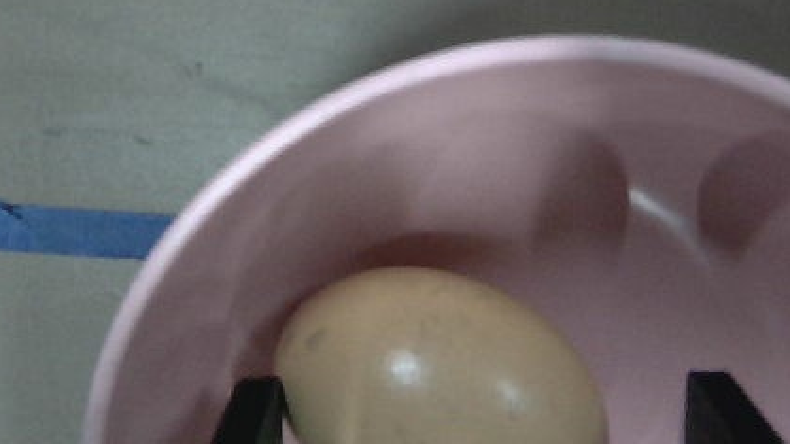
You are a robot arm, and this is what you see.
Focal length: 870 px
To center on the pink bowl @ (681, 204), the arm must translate right.
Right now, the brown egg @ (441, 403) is 2.6 centimetres from the gripper tips.
